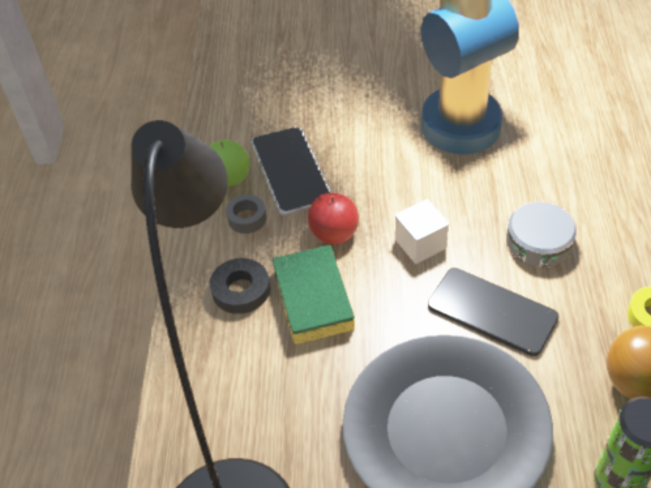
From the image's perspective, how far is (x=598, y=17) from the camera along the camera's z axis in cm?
137.4

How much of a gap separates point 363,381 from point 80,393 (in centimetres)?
108.3

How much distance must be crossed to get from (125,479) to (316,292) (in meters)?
0.91

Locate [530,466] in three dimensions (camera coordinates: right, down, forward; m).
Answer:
(0.211, 0.230, 0.877)

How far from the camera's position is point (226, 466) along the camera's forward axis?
0.90 m

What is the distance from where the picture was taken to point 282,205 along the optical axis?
3.728 feet

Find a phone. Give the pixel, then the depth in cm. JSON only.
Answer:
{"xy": [493, 311], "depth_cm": 101.2}

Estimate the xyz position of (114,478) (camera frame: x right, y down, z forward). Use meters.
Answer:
(-0.414, 0.461, 1.739)

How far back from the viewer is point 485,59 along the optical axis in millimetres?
1087

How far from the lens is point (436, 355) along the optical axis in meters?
0.97

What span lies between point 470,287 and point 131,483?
1.442 ft

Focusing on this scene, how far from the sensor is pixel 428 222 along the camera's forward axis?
1.05m

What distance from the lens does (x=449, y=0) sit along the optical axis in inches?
41.43

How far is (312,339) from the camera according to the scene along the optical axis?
3.304 ft

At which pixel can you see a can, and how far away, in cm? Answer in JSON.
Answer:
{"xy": [634, 449], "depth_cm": 77.0}

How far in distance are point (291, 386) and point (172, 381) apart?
0.13 metres
